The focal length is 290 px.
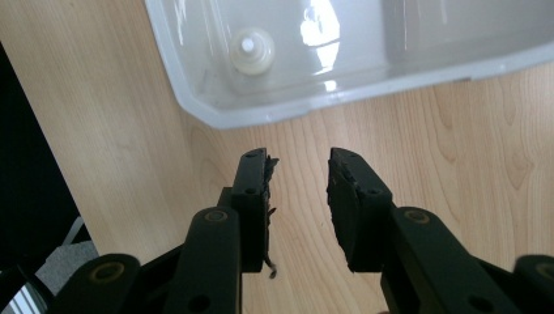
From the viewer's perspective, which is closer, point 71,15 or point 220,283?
point 220,283

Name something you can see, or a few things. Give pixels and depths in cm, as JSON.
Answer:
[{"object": "small round whitish knob", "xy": [252, 54], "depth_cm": 23.2}]

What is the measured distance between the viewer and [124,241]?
0.876ft

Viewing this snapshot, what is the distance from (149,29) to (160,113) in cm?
6.6

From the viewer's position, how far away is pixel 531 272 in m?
0.06

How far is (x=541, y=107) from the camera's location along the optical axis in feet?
0.85

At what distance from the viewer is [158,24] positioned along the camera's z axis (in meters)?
0.11

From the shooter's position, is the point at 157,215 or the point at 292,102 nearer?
the point at 292,102

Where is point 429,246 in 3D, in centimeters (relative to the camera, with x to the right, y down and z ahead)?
(3.2, 1.9, 6.0)

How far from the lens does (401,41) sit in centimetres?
23.6

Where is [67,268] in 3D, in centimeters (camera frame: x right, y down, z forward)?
(-71.5, 38.4, 96.3)

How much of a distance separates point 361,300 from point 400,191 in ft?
0.41

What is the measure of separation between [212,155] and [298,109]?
149 mm

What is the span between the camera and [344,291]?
0.966 ft

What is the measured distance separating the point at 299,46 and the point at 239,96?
6.4cm

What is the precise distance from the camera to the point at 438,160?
0.27 meters

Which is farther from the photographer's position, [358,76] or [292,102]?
[358,76]

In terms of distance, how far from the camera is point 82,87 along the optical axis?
23.3 cm
